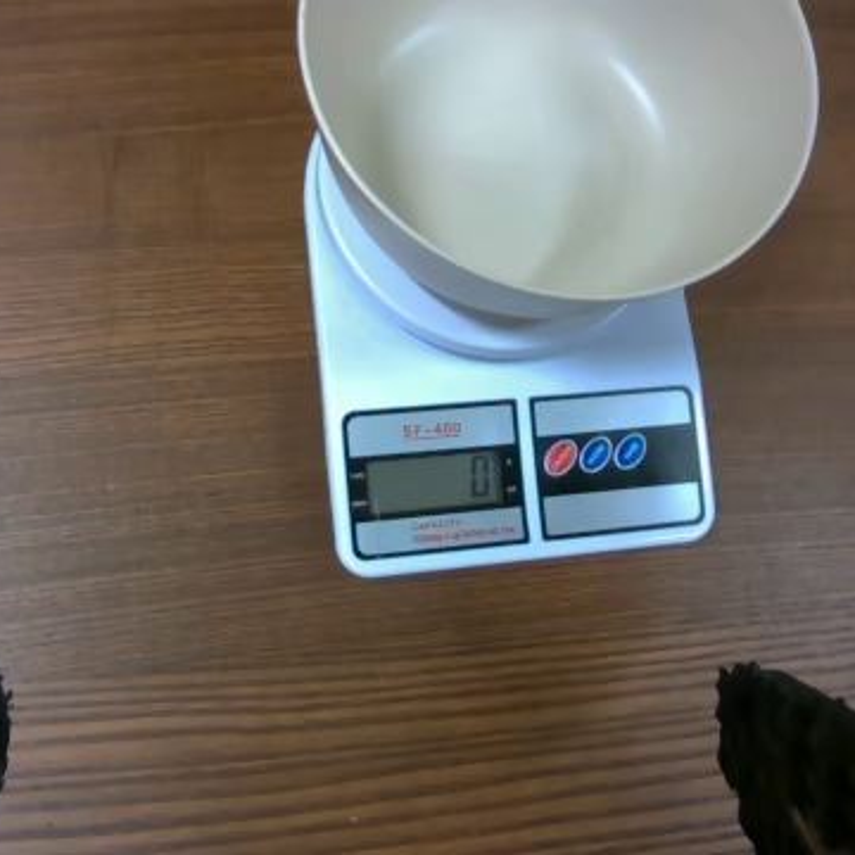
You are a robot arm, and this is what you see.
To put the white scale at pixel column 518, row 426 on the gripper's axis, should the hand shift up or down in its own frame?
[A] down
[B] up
[A]
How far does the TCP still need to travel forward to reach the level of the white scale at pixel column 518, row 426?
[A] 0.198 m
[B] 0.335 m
[A]
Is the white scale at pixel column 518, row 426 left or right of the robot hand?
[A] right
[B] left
[A]
